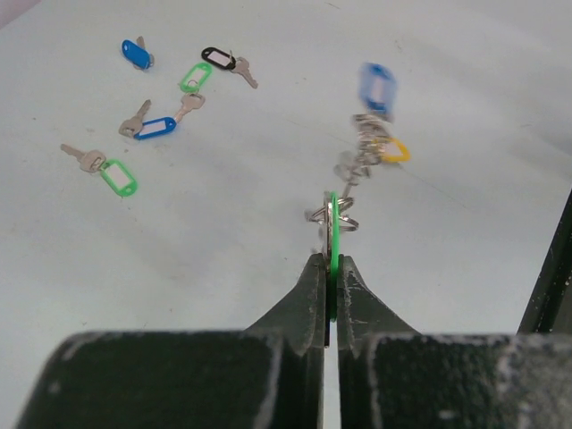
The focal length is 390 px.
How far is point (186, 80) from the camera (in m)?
0.466
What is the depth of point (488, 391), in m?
0.031
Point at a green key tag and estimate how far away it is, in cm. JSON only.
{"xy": [115, 173], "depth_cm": 40.9}
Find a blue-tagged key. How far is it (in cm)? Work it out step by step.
Location: (378, 82)
Opposite edges: (360, 87), (395, 91)
Size in the image = √((395 − 360)² + (91 − 87)²) = 35 px
True size ≈ 4.4 cm
Distance from the camera = focal length × true size / size in the image = 390 × 4.4 / 35 = 49.0 cm
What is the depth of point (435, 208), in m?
0.427
